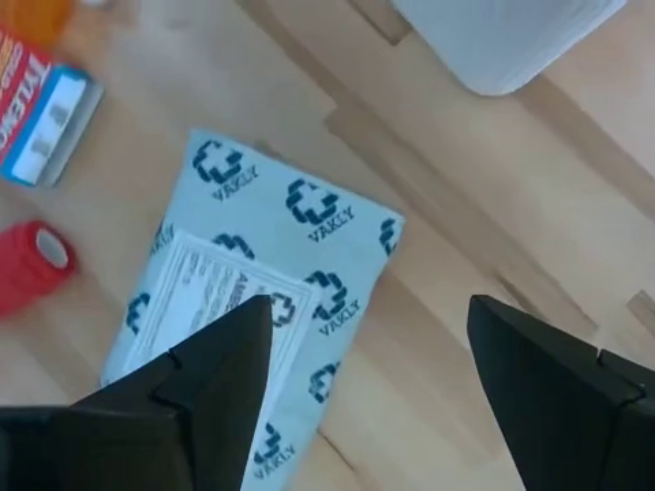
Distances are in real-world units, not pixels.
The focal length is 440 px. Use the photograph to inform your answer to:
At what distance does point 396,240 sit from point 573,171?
0.101m

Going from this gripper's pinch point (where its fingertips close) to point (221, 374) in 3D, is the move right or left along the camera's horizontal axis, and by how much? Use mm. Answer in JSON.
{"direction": "left", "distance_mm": 30}

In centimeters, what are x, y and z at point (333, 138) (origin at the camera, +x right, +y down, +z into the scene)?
(0.4, -5.9, 24.7)

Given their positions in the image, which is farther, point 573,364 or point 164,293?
point 164,293

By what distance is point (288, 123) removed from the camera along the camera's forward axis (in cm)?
25.1

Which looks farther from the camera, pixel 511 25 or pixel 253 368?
pixel 511 25

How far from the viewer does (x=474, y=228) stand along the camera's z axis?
0.236 meters

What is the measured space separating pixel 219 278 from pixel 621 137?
0.704 ft

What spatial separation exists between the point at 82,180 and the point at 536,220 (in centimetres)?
26.5

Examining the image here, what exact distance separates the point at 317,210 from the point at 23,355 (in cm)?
22.4

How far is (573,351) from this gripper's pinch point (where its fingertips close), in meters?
0.045

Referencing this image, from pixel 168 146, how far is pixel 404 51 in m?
0.145

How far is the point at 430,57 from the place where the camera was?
23.6 centimetres

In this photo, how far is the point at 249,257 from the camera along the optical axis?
0.695 ft

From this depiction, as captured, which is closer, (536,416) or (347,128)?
(536,416)

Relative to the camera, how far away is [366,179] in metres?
0.245

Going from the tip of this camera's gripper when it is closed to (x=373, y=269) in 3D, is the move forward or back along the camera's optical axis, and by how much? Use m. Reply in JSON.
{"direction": "forward", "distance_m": 0.109}

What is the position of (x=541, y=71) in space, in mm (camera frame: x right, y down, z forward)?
(111, -90, 226)

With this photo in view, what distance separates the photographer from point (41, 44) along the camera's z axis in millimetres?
268

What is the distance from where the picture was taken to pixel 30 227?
258mm

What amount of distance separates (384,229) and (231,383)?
150mm

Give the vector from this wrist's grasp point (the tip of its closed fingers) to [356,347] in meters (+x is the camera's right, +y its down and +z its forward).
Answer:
(0.003, 0.039, 0.142)

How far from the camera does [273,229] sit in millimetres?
210

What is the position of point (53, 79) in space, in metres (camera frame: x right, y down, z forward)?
(-0.157, -0.095, 0.257)

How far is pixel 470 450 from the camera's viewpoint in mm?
243
